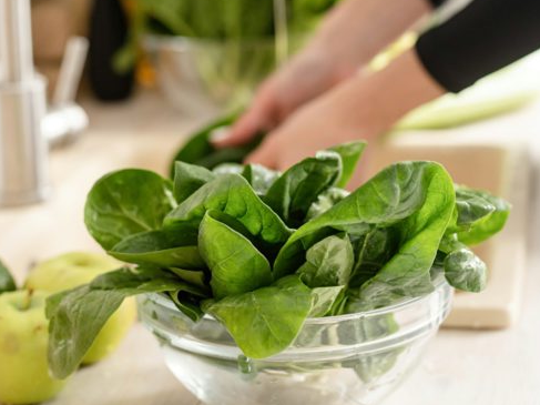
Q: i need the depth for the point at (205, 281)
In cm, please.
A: Somewhere near 108.4 centimetres.
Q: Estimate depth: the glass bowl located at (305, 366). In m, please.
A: 1.080 metres or so.
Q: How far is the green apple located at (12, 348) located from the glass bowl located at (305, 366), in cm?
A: Somewhere around 18.5 centimetres.
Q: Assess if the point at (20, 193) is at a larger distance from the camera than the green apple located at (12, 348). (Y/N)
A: Y.
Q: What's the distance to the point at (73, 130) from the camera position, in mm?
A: I'd say 1764 millimetres.
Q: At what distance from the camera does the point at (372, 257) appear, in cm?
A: Depth: 107.6 centimetres.
